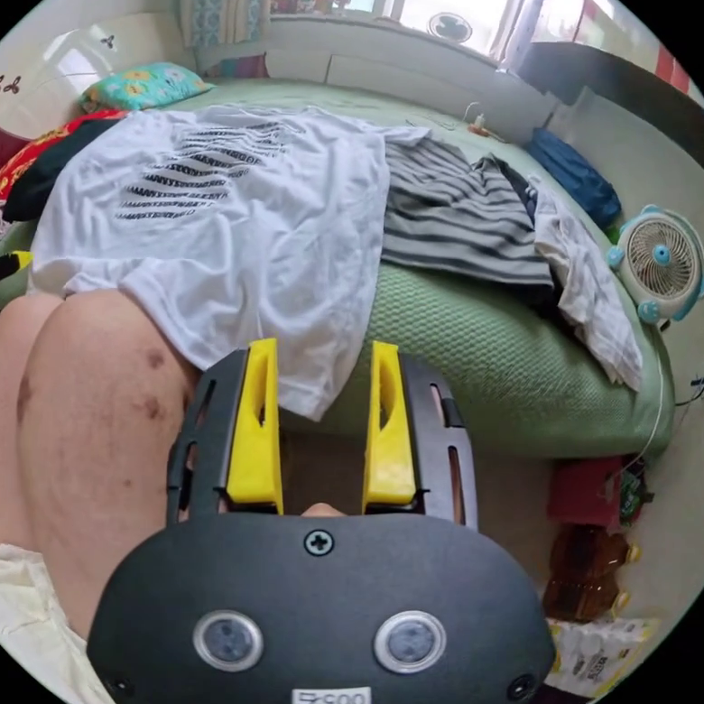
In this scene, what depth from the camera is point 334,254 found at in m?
0.216

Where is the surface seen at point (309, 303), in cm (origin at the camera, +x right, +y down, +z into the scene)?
(-3.4, -3.9, 19.7)

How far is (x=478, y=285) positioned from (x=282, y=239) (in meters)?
0.196

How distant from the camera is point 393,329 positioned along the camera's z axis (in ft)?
0.675

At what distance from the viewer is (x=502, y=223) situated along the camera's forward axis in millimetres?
251

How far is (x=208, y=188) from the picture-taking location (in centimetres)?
24.7

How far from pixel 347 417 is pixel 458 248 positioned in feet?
0.637

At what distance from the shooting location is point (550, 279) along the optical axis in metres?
0.210

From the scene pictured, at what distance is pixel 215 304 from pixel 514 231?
1.079 feet

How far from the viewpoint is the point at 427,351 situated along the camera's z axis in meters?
0.206

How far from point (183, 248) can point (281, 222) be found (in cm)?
10.2

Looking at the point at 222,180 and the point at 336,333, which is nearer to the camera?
the point at 336,333

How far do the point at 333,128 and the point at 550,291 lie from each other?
469mm

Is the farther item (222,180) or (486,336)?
(222,180)

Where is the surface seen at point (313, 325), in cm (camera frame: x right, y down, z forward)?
(-2.9, -2.0, 18.8)

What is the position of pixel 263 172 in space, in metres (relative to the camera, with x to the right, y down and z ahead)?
(-0.116, -0.245, 0.279)

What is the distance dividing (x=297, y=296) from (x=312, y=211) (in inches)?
4.25

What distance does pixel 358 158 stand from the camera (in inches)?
11.13

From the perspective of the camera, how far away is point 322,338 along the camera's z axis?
18.8cm

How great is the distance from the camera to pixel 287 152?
31.7 centimetres

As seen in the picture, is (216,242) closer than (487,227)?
Yes
